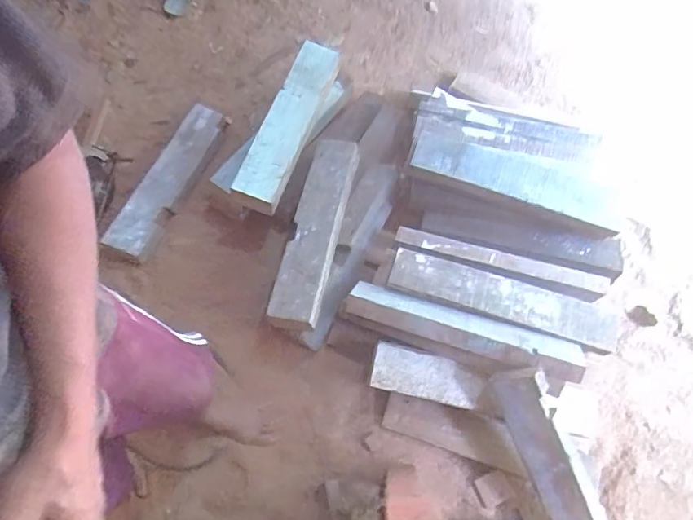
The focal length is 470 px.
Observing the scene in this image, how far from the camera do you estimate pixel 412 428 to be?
44.76 inches

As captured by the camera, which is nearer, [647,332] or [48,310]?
[48,310]

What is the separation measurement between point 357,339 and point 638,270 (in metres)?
0.86

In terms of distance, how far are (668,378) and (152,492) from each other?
1.34 m

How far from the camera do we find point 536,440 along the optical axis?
1013 mm

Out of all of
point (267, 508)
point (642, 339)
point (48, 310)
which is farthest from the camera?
point (642, 339)

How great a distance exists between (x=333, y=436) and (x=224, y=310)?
17.24 inches

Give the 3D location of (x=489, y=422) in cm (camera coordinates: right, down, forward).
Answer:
(35.0, 39.8, 113.9)

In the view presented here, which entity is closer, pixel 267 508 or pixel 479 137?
pixel 267 508

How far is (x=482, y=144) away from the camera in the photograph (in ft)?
4.43

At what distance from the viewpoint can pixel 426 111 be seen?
52.49 inches

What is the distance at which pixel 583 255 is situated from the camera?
1254 millimetres

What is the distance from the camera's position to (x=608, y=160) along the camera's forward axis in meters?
1.35

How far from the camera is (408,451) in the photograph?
1.13 meters

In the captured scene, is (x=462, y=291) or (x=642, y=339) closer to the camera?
(x=462, y=291)

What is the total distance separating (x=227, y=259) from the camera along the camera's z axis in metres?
1.29

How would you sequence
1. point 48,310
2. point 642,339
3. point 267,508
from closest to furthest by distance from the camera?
point 48,310 < point 267,508 < point 642,339

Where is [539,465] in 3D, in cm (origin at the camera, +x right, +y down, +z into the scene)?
(42.4, 45.3, 102.5)

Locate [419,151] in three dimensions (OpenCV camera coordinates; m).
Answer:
(0.191, -0.285, 1.219)

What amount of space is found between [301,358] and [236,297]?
24.5cm

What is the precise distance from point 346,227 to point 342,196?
87mm

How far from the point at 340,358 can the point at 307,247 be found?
0.988ft

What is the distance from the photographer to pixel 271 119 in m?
1.22
